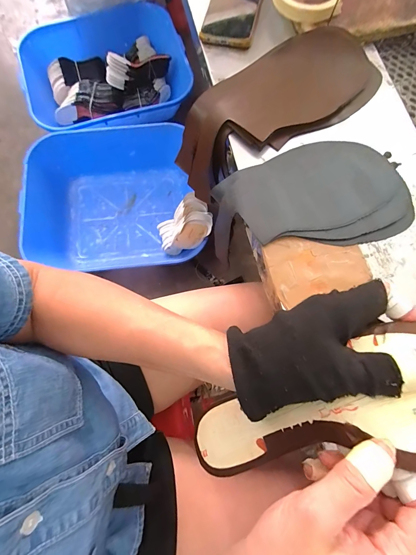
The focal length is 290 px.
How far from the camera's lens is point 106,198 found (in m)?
1.133

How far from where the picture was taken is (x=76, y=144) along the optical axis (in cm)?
106.4

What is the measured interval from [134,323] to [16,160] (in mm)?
1337

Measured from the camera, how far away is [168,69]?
1162mm

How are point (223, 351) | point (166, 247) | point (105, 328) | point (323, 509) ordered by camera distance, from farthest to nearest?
point (166, 247)
point (105, 328)
point (223, 351)
point (323, 509)

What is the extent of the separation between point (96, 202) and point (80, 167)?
0.144 meters

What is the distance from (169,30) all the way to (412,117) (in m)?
1.114

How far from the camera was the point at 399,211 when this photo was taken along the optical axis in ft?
1.105

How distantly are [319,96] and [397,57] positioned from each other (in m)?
0.175

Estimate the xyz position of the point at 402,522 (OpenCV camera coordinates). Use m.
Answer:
(0.101, 0.127, 0.152)

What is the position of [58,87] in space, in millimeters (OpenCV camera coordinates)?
(-617, -786, 1205)

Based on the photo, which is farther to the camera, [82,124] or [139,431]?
[82,124]

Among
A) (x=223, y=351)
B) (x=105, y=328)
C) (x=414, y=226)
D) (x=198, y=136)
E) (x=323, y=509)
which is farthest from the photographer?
(x=198, y=136)

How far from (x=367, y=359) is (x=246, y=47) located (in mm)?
443

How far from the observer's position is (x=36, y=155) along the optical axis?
105.9 cm

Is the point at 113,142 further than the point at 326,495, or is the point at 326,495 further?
the point at 113,142

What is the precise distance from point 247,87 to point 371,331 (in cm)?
34.2

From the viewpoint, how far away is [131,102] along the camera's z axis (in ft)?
4.016

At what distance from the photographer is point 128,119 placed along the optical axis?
107.1 centimetres

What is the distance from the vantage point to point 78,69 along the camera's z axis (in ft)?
4.151

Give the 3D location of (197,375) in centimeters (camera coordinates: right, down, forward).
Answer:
(-0.8, 7.2, 21.4)

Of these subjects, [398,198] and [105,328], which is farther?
[398,198]

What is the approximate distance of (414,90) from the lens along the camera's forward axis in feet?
1.356
